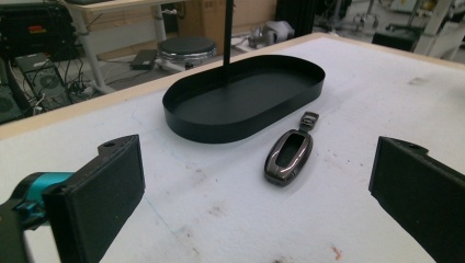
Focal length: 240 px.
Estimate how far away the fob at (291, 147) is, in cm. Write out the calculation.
Real size ≈ 3.8 cm
Opposite edges: (278, 139), (307, 157)
Size in the image = sqrt((307 - 278)^2 + (157 - 139)^2) = 34 px
Depth = focal length * real size / size in the image = 240 * 3.8 / 34 = 26.8 cm
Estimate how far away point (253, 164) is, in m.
0.27
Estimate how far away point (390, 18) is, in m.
3.97
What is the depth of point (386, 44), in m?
1.83
